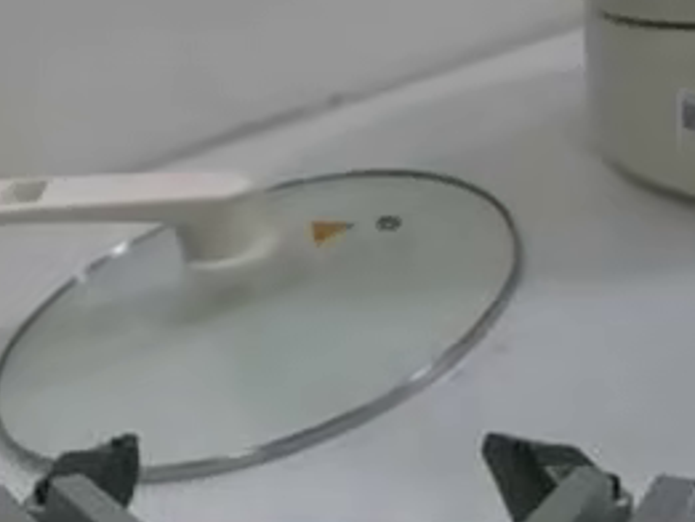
**Guess how far the spot at (232, 454) is from the lens. Report lengths in mm. Answer in a sentence.**
The spot at (232, 454) has a depth from the camera of 339 mm.

**When you look at this picture and think about how far things are from the camera, which would you say is nearer, the spot at (113, 288) or the spot at (43, 19)? Answer in a sentence.**
Comparing the spot at (113, 288) and the spot at (43, 19), the smaller distance from the camera belongs to the spot at (113, 288).

**Quick one: depth of the spot at (533, 398)? Report lengths in mm. Answer in a sentence.**
From where the picture was taken, the spot at (533, 398) is about 332 mm away.

**Checking: how far is the spot at (89, 294) from my camera right now? Report lengths in mm. Answer in a sentence.**
The spot at (89, 294) has a depth from the camera of 522 mm.

**Who's farther from the camera here, the spot at (78, 3) or the spot at (693, 6)? Answer in a sentence.**
Of the spot at (78, 3) and the spot at (693, 6), the camera is farther from the spot at (78, 3).

**how far apart the spot at (89, 294) and the spot at (113, 288)
Report lengths in mm. Answer in a sentence.**
From the spot at (89, 294) to the spot at (113, 288) it is 19 mm.

